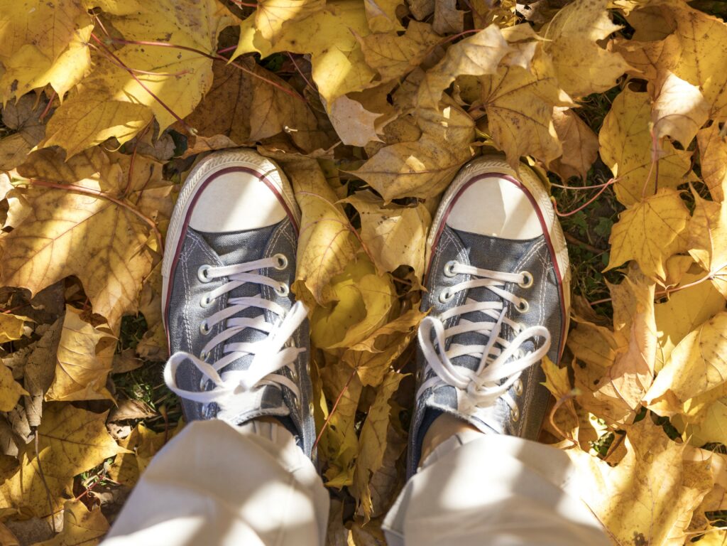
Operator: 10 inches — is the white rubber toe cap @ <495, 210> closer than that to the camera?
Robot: No
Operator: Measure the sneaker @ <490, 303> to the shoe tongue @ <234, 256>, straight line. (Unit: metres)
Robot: Approximately 0.196 metres
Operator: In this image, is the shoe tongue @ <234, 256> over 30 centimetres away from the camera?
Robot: Yes
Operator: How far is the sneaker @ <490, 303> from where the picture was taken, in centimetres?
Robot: Approximately 68.3 centimetres
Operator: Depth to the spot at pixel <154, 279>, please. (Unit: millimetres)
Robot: Approximately 706 millimetres
